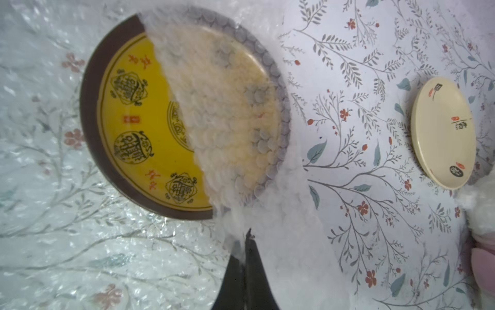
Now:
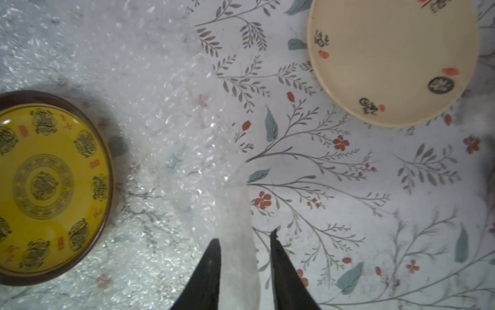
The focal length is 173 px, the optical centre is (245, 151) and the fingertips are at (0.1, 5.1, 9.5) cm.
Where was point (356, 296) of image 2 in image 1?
[398, 299]
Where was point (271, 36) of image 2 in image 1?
[388, 95]
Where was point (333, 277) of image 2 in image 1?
[389, 281]
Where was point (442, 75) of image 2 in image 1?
[456, 166]
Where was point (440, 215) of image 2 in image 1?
[441, 251]
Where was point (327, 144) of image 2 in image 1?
[401, 182]
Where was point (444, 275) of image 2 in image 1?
[438, 293]
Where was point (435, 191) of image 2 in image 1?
[441, 235]
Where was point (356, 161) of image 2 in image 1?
[412, 201]
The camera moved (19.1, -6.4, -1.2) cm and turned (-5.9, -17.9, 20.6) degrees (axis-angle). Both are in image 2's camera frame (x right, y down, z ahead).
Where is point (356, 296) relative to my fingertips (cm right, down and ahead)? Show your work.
In image 1: (398, 299)
Lens distortion: small
With the camera's turn undone = (398, 299) rotated by (5.9, 17.9, -20.6) degrees = (584, 237)
Shift in x = 584 - 356 = 228 px
Pixels from centre = 584 - 245 = 339 px
Depth = (focal length * move right - pixels from centre * move ahead) / shift = (173 * 19.1 - 339 * (-1.2)) / 228 = (3304.3 - (-406.8)) / 228 = 3711.1 / 228 = 16.3 cm
Right of the camera ~ 10.5 cm
Down from the camera ~ 12.7 cm
From the fingertips = (right, down, depth) - fingertips = (10.5, 12.7, 16.3) - (0.1, 5.1, 9.5) = (10.4, 7.6, 6.8) cm
Between the fingers? no
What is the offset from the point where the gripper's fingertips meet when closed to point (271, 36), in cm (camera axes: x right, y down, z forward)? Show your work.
In image 1: (388, 95)
Lens distortion: small
With the camera's turn undone = (388, 95) rotated by (5.9, 17.9, -20.6) degrees = (477, -37)
Shift in x = 477 - 271 = 206 px
Pixels from centre = 477 - 245 = 232 px
Depth = (focal length * move right - pixels from centre * move ahead) / shift = (173 * 19.1 - 232 * (-1.2)) / 206 = (3304.3 - (-278.4)) / 206 = 3582.7 / 206 = 17.4 cm
Right of the camera ~ 2.7 cm
Down from the camera ~ -10.8 cm
From the fingertips = (right, down, depth) - fingertips = (2.7, -10.8, 17.4) - (0.1, 5.1, 9.5) = (2.6, -15.9, 7.9) cm
Between the fingers? no
